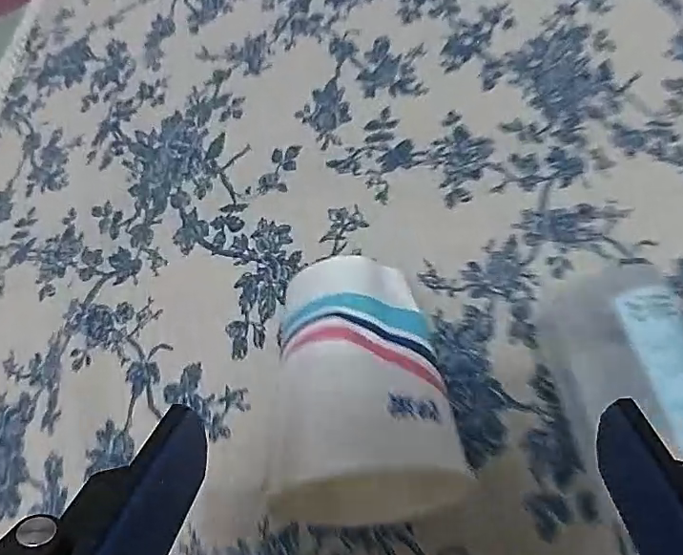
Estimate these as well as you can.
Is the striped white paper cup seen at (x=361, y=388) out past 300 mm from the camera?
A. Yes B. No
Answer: B
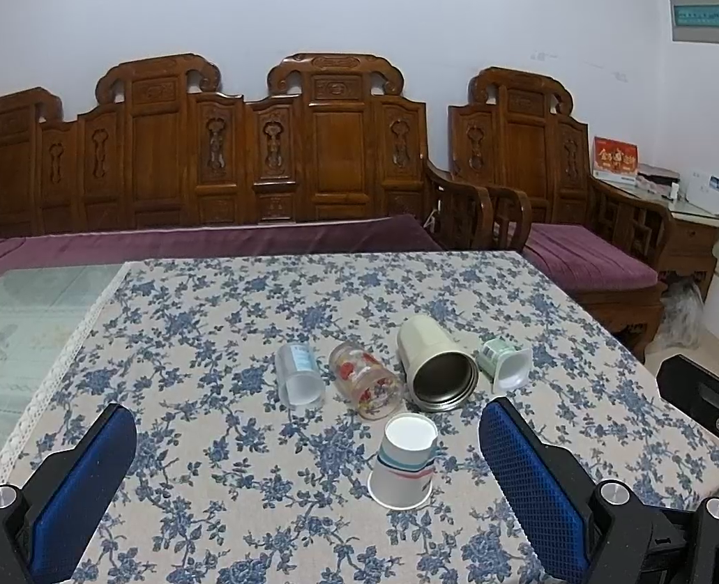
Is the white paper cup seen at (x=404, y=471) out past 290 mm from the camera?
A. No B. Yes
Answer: B
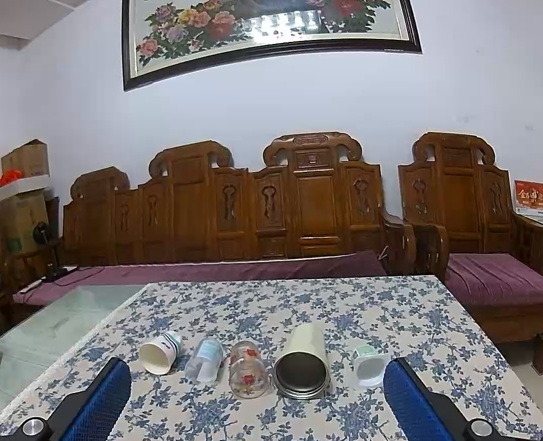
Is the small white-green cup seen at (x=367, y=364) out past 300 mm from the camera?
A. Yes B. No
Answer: A
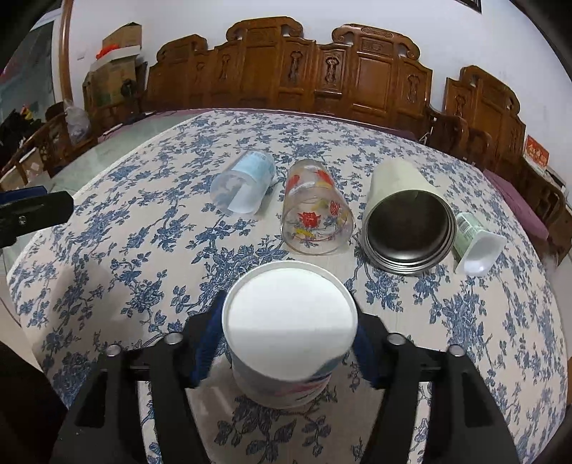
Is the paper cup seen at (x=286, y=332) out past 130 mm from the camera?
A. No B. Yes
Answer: A
